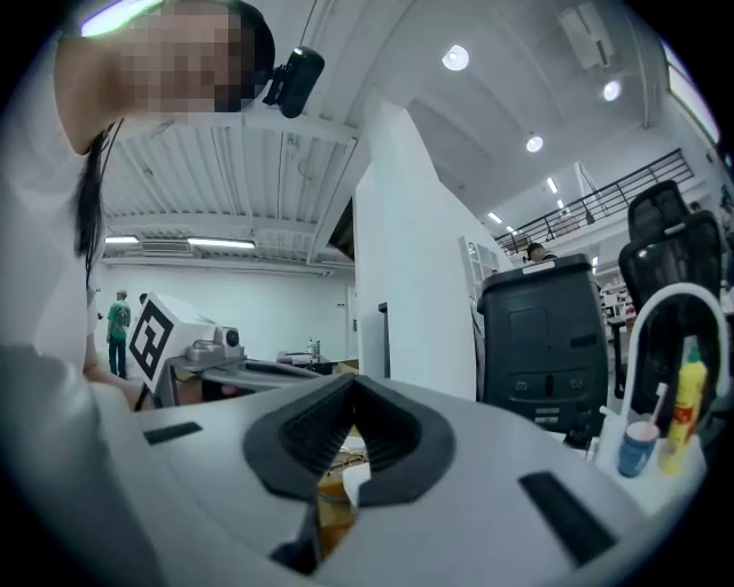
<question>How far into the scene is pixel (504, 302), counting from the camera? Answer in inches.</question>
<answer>approx. 24.1 inches</answer>
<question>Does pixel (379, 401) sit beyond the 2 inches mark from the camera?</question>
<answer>yep</answer>
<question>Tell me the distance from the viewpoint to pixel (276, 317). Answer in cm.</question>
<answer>approx. 343.5 centimeters</answer>
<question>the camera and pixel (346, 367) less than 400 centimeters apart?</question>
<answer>yep</answer>
